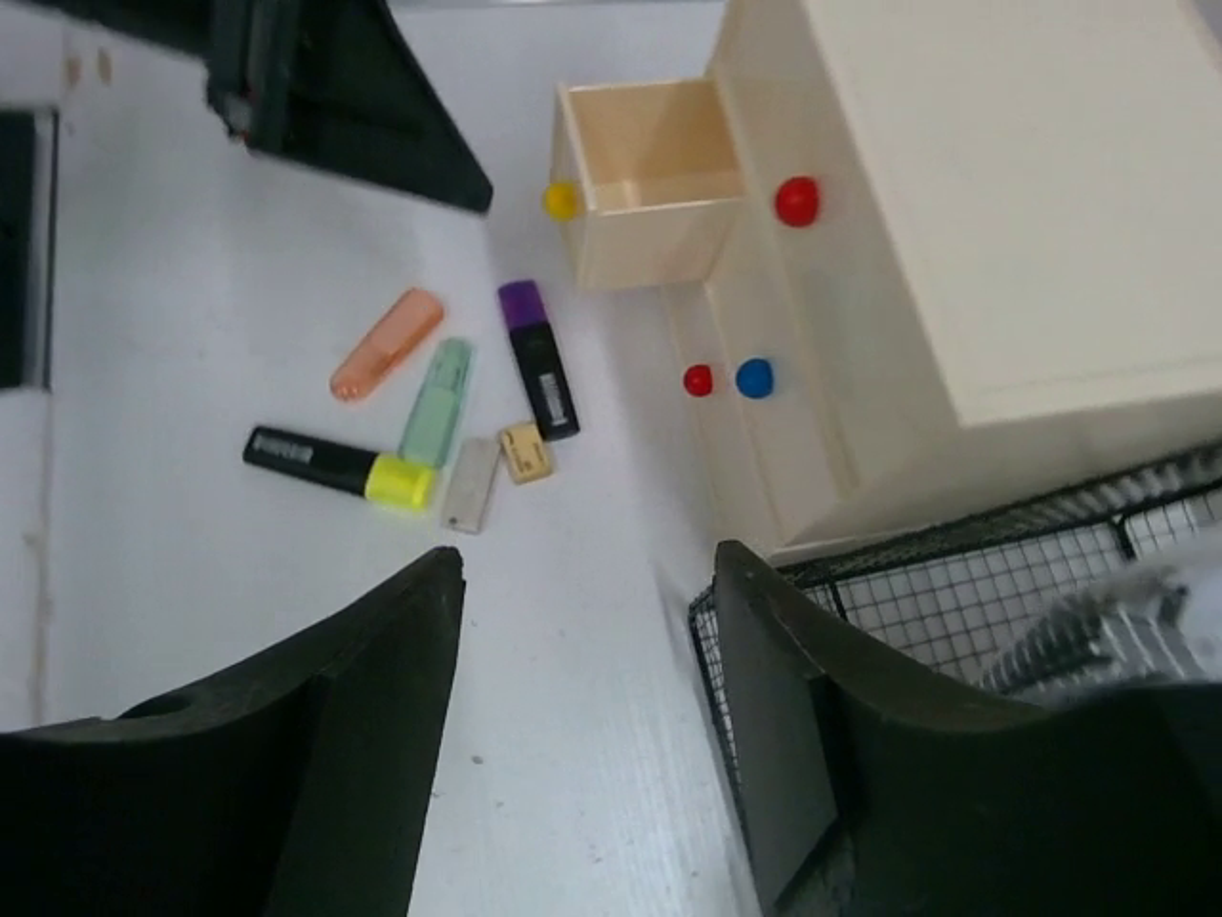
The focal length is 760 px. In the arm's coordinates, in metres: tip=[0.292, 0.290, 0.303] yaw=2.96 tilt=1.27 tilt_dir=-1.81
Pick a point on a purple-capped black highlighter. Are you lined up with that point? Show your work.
Purple-capped black highlighter: pixel (531, 339)
Spot straight below the gripper: (513, 697)
Offset right in the image ≈ 0.002 m
Offset up in the image ≈ 0.208 m
Image right, in the arm's axes = (cos(yaw), sin(yaw)) = (cos(2.96), sin(2.96)) = (-0.984, 0.181)
Image up, in the arm's axes = (-sin(yaw), cos(yaw)) = (-0.181, -0.984)
Move = offset right · image right + offset up · image up = 0.002 · (-0.984, 0.181) + 0.208 · (-0.181, -0.984) = (-0.040, -0.204) m
New position = tip + move = (0.292, 0.290) + (-0.040, -0.204) = (0.252, 0.086) m
Distance to move = √((-0.040)² + (-0.204)²) = 0.208 m
Lined up (within 0.02 m)? 0.208 ≥ 0.02, so no
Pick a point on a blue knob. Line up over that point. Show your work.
Blue knob: pixel (757, 383)
Spot straight below the gripper: (513, 697)
Offset right in the image ≈ 0.099 m
Offset up in the image ≈ 0.127 m
Image right, in the arm's axes = (cos(yaw), sin(yaw)) = (cos(2.96), sin(2.96)) = (-0.984, 0.181)
Image up, in the arm's axes = (-sin(yaw), cos(yaw)) = (-0.181, -0.984)
Move = offset right · image right + offset up · image up = 0.099 · (-0.984, 0.181) + 0.127 · (-0.181, -0.984) = (-0.120, -0.107) m
New position = tip + move = (0.292, 0.290) + (-0.120, -0.107) = (0.172, 0.183) m
Distance to move = √((-0.120)² + (-0.107)²) = 0.161 m
Lined up to begin with (within 0.02 m)? 0.161 ≥ 0.02, so no
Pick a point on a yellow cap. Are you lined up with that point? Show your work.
Yellow cap: pixel (396, 482)
Spot straight below the gripper: (513, 697)
Offset right in the image ≈ -0.070 m
Offset up in the image ≈ 0.112 m
Image right, in the arm's axes = (cos(yaw), sin(yaw)) = (cos(2.96), sin(2.96)) = (-0.984, 0.181)
Image up, in the arm's axes = (-sin(yaw), cos(yaw)) = (-0.181, -0.984)
Move = offset right · image right + offset up · image up = -0.070 · (-0.984, 0.181) + 0.112 · (-0.181, -0.984) = (0.049, -0.123) m
New position = tip + move = (0.292, 0.290) + (0.049, -0.123) = (0.341, 0.167) m
Distance to move = √(0.049² + (-0.123)²) = 0.132 m
Lined up (within 0.02 m)? 0.132 ≥ 0.02, so no
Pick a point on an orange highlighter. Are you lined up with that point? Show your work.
Orange highlighter: pixel (417, 314)
Spot straight below the gripper: (513, 697)
Offset right in the image ≈ -0.069 m
Offset up in the image ≈ 0.220 m
Image right, in the arm's axes = (cos(yaw), sin(yaw)) = (cos(2.96), sin(2.96)) = (-0.984, 0.181)
Image up, in the arm's axes = (-sin(yaw), cos(yaw)) = (-0.181, -0.984)
Move = offset right · image right + offset up · image up = -0.069 · (-0.984, 0.181) + 0.220 · (-0.181, -0.984) = (0.028, -0.229) m
New position = tip + move = (0.292, 0.290) + (0.028, -0.229) = (0.320, 0.061) m
Distance to move = √(0.028² + (-0.229)²) = 0.231 m
Lined up (within 0.02 m)? 0.231 ≥ 0.02, so no
